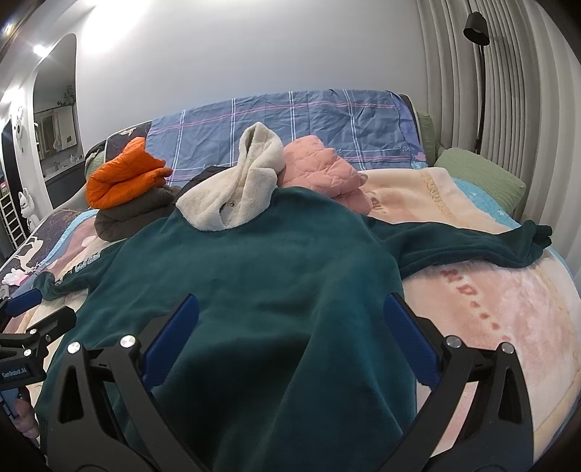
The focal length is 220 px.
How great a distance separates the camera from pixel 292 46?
95.7 cm

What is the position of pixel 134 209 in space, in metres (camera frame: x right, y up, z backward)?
(-0.413, 0.069, -0.486)

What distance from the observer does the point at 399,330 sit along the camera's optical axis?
93mm

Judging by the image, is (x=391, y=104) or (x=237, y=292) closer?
(x=237, y=292)

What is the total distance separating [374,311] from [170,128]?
1.312 metres

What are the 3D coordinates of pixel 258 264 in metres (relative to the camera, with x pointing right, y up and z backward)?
(-0.048, -0.042, -0.334)

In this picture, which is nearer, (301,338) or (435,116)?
(301,338)

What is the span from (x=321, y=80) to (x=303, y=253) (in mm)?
1184

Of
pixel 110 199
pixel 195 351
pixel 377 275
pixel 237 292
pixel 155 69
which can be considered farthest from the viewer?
pixel 155 69

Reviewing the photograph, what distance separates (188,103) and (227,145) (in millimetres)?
466

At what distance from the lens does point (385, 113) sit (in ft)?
3.193

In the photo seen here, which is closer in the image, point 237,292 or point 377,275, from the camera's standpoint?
point 377,275

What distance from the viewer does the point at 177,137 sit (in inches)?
40.31

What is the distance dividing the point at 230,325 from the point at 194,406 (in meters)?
0.110

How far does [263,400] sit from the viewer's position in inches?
5.84

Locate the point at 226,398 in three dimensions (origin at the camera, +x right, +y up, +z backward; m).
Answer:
(-0.054, -0.140, -0.149)

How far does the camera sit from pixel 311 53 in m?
0.981

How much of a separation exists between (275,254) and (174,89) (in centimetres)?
135.3

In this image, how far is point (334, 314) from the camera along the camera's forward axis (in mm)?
180

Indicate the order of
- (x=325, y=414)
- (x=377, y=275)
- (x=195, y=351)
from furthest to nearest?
(x=377, y=275) > (x=195, y=351) > (x=325, y=414)

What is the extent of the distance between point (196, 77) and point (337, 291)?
142.7 centimetres

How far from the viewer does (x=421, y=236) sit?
1.064 ft

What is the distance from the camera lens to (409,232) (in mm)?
325
